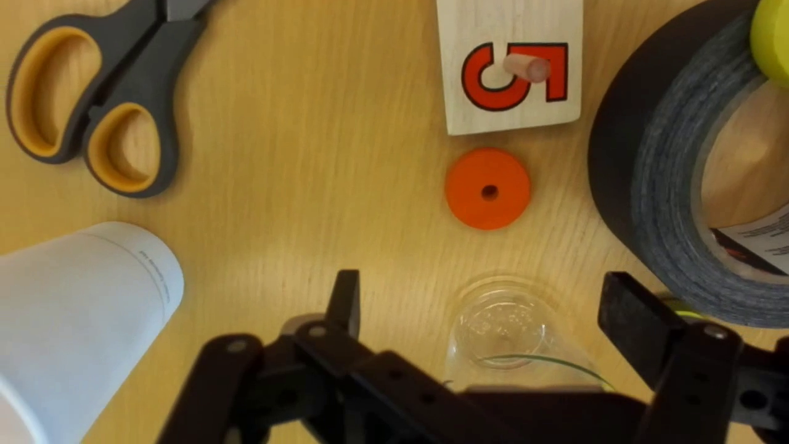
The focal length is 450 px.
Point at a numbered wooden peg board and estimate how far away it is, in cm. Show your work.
Location: (489, 28)
Edges: (442, 67), (581, 67)
Size in pixels = 581 - 442 = 139 px
Actual size ≈ 5.3 cm
Distance from the camera = focal length * actual size / size in pixels = 450 * 5.3 / 139 = 17.2 cm
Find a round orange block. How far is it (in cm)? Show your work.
Location: (489, 184)
Edges: (458, 218), (517, 159)
Size in pixels = sqrt((517 - 458)^2 + (218 - 159)^2) = 83 px
Actual size ≈ 3.5 cm
Distance from the camera = focal length * actual size / size in pixels = 450 * 3.5 / 83 = 19.0 cm
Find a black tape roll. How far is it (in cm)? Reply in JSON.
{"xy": [688, 76], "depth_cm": 13.6}
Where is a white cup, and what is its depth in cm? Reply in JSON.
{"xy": [91, 285], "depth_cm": 17.5}
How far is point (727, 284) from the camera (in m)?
0.161
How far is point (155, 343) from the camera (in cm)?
24.9
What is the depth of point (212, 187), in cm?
21.3
